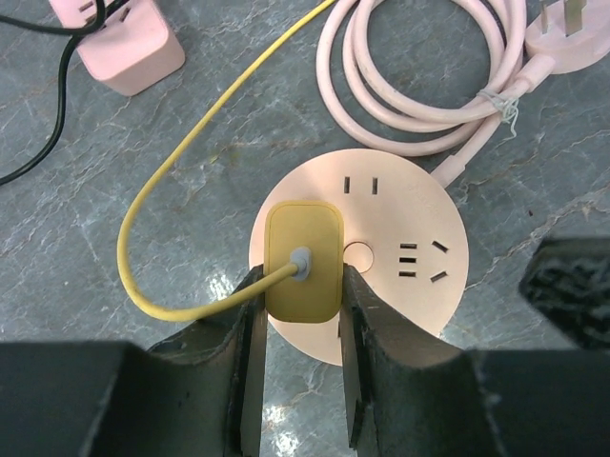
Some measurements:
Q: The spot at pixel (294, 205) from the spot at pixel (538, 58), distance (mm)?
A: 145 millimeters.
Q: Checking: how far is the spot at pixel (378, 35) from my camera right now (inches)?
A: 7.6 inches.
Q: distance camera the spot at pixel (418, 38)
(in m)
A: 0.192 meters.
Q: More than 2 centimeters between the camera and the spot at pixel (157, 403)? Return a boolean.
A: True
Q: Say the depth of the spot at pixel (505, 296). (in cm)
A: 18.9 centimeters.
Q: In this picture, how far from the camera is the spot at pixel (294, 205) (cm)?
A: 12.7 centimeters.
